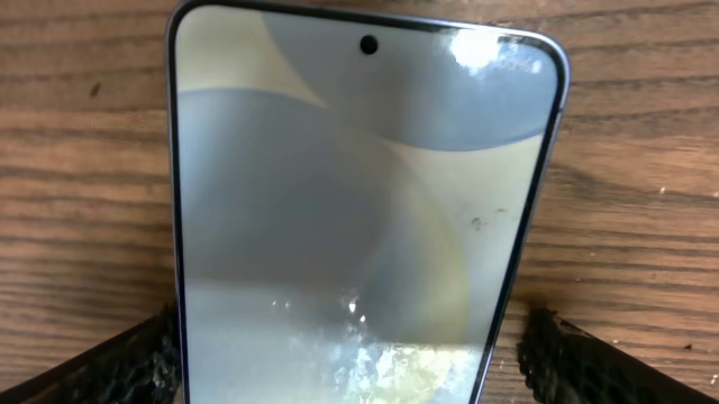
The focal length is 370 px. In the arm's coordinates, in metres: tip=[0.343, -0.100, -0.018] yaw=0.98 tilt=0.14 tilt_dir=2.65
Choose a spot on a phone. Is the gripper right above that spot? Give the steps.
Phone: pixel (363, 122)
Where the gripper would land: (357, 331)
Gap right in the picture ≈ 0.001 m
Gap up in the picture ≈ 0.054 m
Picture right, in the arm's axes = (cos(yaw), sin(yaw)) = (cos(0.98), sin(0.98)) = (0.557, 0.830)
Picture up, in the arm's axes = (-sin(yaw), cos(yaw)) = (-0.830, 0.557)
Move = gap right × picture right + gap up × picture up = 0.001 × (0.557, 0.830) + 0.054 × (-0.830, 0.557) = (-0.044, 0.031) m
Goal = tip + move = (0.343, -0.100) + (-0.044, 0.031) = (0.299, -0.069) m
Length of the move = √((-0.044)² + 0.031²) = 0.054 m
Lined up (within 0.02 m)? 0.054 ≥ 0.02, so no
